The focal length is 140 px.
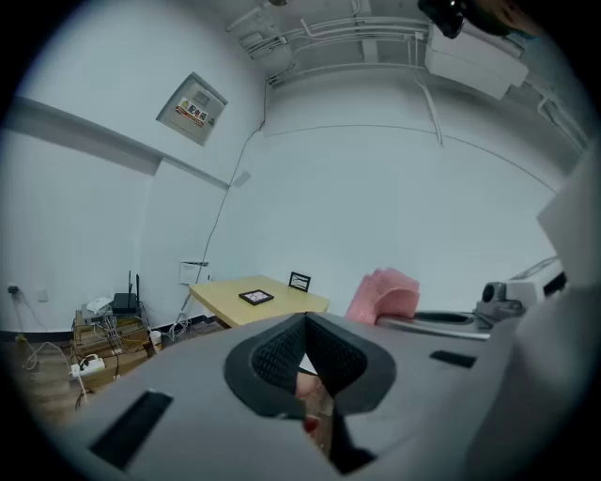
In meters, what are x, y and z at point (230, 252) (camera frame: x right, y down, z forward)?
(-0.694, 0.116, 1.301)

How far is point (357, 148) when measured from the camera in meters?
0.930

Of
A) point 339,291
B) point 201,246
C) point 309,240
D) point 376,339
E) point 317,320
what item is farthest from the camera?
point 201,246

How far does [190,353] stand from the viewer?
0.043 metres

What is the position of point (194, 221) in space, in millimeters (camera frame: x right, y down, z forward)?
(-934, -169, 1067)

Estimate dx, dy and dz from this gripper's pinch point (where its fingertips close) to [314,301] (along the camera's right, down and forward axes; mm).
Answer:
(70, 320, 717)

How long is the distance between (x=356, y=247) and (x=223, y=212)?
126.2 cm

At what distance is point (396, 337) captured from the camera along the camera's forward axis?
0.200 feet

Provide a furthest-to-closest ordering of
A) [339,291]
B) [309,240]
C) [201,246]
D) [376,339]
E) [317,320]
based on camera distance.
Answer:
[201,246], [309,240], [339,291], [317,320], [376,339]

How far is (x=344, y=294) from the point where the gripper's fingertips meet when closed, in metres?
0.861

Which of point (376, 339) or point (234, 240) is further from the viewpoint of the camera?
point (234, 240)

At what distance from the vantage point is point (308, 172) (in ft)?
3.511

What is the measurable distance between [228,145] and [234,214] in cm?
68.6

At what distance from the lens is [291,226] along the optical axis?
42.25 inches

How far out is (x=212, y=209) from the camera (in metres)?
1.204

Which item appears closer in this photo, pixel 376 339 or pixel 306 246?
pixel 376 339

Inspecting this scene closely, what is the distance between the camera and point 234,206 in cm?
134.9

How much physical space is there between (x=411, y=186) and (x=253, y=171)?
4.532 feet

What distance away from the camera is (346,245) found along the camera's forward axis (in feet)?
2.960

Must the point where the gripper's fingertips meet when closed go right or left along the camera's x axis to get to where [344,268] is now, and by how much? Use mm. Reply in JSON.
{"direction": "right", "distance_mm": 271}

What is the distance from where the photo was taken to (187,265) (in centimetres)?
104.4

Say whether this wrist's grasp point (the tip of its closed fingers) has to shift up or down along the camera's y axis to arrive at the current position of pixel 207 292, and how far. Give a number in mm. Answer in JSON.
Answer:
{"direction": "down", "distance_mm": 196}

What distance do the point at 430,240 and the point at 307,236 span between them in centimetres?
81.8

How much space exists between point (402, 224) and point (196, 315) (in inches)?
75.44

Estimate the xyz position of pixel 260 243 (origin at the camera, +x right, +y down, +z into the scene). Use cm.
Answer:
(-34.5, 2.8, 117.0)

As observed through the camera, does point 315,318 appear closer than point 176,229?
Yes

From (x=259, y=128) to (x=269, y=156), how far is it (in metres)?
0.513
